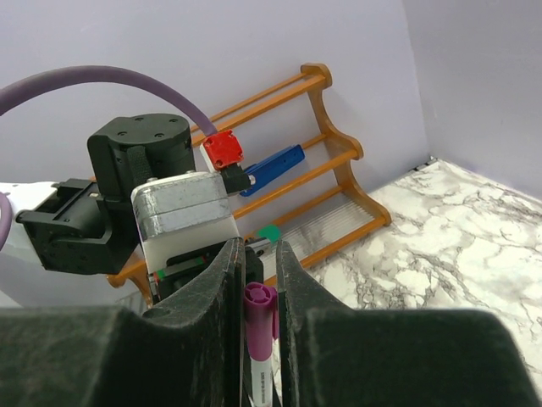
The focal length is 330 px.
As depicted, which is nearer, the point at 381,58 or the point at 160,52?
the point at 160,52

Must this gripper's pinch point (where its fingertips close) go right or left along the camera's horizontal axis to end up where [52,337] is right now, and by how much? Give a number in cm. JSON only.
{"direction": "left", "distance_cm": 1.6}

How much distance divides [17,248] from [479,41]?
0.682 metres

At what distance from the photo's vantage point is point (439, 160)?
75.6 centimetres

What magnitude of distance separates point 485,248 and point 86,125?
0.711 meters

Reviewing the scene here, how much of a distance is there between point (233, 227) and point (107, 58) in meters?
0.515

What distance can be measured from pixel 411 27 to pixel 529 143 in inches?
12.75

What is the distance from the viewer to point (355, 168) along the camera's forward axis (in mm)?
780

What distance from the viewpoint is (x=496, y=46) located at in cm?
50.8

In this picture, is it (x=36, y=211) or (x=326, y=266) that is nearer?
(x=36, y=211)

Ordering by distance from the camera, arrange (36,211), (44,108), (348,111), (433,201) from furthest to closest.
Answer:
(348,111) → (433,201) → (44,108) → (36,211)

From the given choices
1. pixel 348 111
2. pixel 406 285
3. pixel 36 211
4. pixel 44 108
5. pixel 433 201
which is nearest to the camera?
pixel 36 211

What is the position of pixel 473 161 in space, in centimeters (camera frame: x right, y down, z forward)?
(41.0, -9.1, 67.3)

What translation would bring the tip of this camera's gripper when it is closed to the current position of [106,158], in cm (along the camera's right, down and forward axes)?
(-10.8, -5.1, 7.6)

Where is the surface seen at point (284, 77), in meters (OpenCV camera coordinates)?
(0.021, -0.252, 0.652)

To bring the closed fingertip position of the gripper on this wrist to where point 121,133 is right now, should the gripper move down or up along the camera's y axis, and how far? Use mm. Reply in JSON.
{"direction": "up", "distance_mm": 69}

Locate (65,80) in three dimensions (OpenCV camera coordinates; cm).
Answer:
(-9.5, -5.7, 15.0)

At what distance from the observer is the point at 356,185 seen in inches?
27.88

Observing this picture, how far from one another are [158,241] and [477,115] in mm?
644

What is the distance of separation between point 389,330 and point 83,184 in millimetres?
322

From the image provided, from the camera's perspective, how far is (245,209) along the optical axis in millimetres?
578

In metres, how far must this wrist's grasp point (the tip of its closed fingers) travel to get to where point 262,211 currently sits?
0.601

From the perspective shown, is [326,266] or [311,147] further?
[311,147]

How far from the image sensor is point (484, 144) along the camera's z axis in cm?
62.6

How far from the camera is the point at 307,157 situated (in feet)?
2.325

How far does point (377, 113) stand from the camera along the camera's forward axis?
2.415 feet

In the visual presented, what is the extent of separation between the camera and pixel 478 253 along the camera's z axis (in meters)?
0.513
